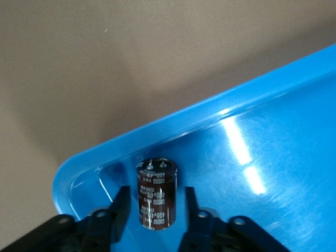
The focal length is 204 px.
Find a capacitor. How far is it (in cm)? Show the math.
Location: (157, 195)
Edge pixels: (156, 158), (156, 230)
Span in the image = 230 - 158 = 72 px
Physical span ~ 5.0 cm
Depth = focal length * physical span / span in the image = 204 * 5.0 / 72 = 14.2 cm
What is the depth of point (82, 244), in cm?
8.5
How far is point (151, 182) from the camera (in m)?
0.133
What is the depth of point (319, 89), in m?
0.143
